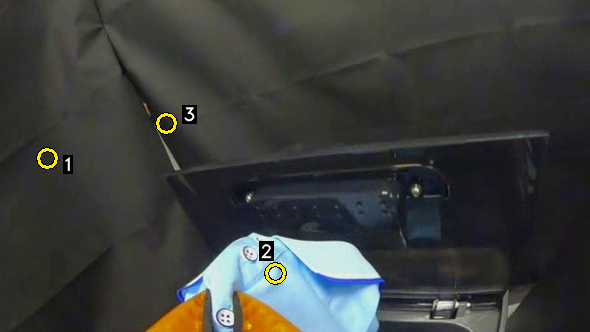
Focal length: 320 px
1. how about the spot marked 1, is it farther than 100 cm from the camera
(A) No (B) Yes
A
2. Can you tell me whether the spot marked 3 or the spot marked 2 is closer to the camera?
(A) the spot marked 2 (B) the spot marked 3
A
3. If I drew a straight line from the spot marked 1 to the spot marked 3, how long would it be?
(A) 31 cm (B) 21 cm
A
